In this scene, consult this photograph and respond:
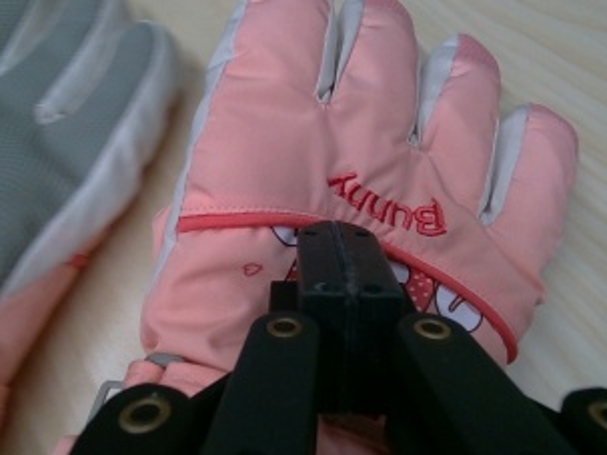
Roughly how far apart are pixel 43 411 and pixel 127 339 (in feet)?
0.099

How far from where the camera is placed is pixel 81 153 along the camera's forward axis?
130 millimetres

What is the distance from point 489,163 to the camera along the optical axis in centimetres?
12.7

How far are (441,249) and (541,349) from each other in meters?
0.052

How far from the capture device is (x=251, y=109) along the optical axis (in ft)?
0.367

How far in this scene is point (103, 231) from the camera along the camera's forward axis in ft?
0.451

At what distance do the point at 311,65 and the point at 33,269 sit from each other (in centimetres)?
9.7

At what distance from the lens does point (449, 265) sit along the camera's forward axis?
10.1cm

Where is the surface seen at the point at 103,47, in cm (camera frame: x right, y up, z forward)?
(-6.9, 6.2, 14.5)

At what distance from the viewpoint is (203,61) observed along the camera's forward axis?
174mm

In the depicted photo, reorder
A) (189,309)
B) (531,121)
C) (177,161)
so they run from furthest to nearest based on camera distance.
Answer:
(177,161) > (531,121) > (189,309)

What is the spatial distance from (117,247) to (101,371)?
40 mm

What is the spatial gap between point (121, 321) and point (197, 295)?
0.055 metres

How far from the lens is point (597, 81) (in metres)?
0.163

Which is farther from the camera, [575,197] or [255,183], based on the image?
[575,197]

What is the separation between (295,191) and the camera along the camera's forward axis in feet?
0.346

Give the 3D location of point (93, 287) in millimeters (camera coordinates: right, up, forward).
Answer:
(-68, -19, 138)

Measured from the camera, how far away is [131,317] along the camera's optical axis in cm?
13.4

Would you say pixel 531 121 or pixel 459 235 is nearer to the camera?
pixel 459 235

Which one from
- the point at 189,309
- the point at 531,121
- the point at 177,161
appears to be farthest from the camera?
the point at 177,161

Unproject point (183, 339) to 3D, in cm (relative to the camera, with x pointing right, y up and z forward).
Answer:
(-2.5, -2.3, 8.9)

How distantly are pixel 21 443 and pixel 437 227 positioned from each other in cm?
12.9

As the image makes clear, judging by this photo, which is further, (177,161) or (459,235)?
(177,161)
